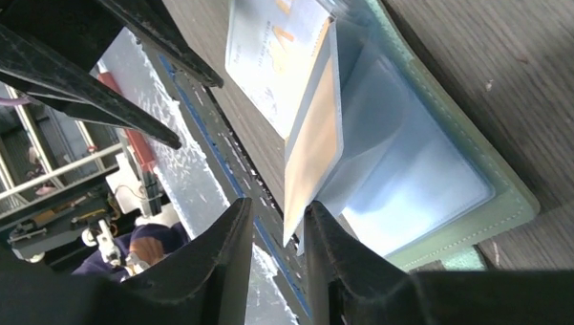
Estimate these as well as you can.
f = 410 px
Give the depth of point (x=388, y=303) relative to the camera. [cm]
4.2 centimeters
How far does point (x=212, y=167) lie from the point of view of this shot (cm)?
41.5 centimeters
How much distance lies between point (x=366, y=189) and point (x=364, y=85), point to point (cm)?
4.8 centimeters
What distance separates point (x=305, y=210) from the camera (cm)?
13.5 centimeters
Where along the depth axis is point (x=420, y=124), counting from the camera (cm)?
13.2 centimeters
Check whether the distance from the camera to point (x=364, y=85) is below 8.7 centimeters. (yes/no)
no
